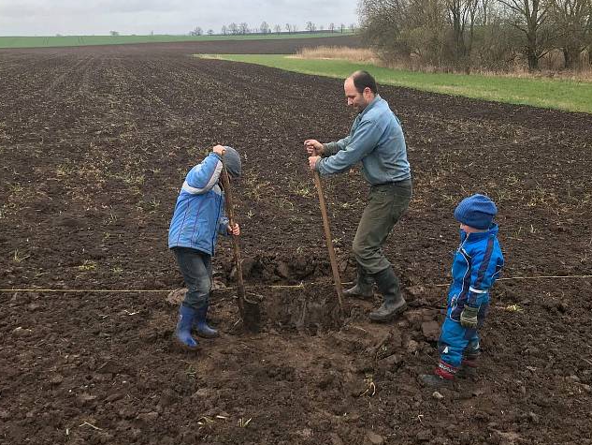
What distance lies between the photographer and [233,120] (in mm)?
17541

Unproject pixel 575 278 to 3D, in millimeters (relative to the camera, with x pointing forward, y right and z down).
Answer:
(5738, 3226, 647)

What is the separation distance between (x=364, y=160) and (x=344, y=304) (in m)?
1.52

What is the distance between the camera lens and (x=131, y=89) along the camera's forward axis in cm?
2568

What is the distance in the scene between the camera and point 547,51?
3708 centimetres

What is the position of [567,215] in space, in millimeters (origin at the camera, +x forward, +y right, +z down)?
(7996, 4367, -105)

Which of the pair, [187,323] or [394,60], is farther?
[394,60]

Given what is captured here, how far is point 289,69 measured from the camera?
43315 millimetres

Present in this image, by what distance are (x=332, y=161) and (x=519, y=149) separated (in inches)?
386

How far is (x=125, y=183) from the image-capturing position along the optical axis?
9842mm

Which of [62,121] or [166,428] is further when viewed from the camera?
[62,121]

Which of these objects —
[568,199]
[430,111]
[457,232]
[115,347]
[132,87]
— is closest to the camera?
[115,347]

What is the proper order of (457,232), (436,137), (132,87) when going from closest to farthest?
(457,232) → (436,137) → (132,87)

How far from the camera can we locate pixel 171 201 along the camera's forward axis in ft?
28.9

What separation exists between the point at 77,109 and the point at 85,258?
14279 mm

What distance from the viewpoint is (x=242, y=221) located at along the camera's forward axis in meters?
7.89

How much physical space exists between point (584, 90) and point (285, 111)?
1607 cm

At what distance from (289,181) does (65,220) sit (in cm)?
415

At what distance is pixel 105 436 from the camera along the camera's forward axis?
139 inches

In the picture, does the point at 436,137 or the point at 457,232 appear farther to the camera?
the point at 436,137

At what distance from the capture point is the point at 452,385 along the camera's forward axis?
4002mm

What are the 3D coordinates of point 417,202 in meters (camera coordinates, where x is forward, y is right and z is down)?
(8.83, 2.14, -0.35)

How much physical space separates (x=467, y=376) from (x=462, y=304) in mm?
670
